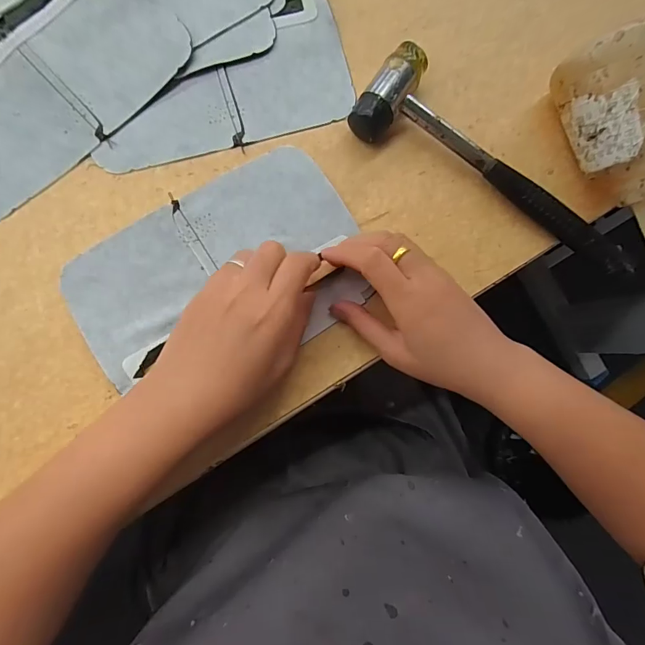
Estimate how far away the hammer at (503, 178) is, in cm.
29.5
